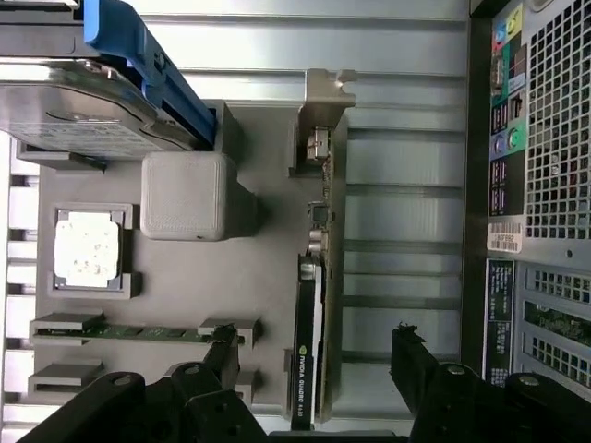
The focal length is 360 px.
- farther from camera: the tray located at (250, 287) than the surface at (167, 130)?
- Yes.
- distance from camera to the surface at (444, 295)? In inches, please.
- 10.1 in.
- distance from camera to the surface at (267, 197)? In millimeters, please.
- 256 mm.
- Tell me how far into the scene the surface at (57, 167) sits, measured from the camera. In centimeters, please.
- 24.5 cm.
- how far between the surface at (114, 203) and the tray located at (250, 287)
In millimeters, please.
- 109 mm.
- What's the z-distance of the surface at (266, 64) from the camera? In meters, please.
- 0.261 m.
